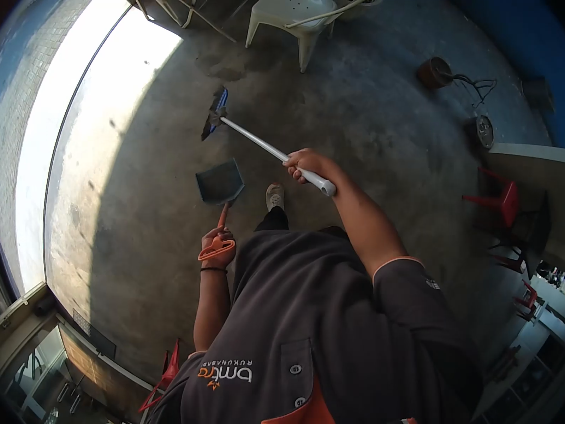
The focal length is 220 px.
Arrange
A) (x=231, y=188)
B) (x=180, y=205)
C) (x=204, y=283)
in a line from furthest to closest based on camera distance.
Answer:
(x=180, y=205) → (x=231, y=188) → (x=204, y=283)

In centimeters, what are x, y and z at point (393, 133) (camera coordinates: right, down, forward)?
(77.1, -55.0, 131.4)

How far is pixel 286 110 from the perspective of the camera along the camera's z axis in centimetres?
128.0

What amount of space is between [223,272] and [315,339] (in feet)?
1.14

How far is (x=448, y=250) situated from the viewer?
63.20 inches

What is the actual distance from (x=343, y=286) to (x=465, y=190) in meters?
1.95

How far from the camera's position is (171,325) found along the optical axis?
177.9cm

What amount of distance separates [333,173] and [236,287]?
0.32 m

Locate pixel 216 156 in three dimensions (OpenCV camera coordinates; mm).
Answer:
(-419, -354, 1313)

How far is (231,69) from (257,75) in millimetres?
176

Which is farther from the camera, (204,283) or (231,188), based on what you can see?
(231,188)

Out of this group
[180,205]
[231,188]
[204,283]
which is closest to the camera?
[204,283]

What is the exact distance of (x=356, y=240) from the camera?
0.38 meters

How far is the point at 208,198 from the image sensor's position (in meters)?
1.15

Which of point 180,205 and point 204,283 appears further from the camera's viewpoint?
point 180,205

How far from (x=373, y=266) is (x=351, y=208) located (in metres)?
0.12

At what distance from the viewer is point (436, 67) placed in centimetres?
105.0

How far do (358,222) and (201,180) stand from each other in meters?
0.97

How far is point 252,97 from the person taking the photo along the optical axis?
1.26 m

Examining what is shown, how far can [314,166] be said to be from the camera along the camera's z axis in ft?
1.52

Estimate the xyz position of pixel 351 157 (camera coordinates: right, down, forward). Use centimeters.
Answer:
(45.7, -36.3, 137.3)

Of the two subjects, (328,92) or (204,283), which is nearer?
(204,283)

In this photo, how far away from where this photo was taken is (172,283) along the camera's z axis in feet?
5.07
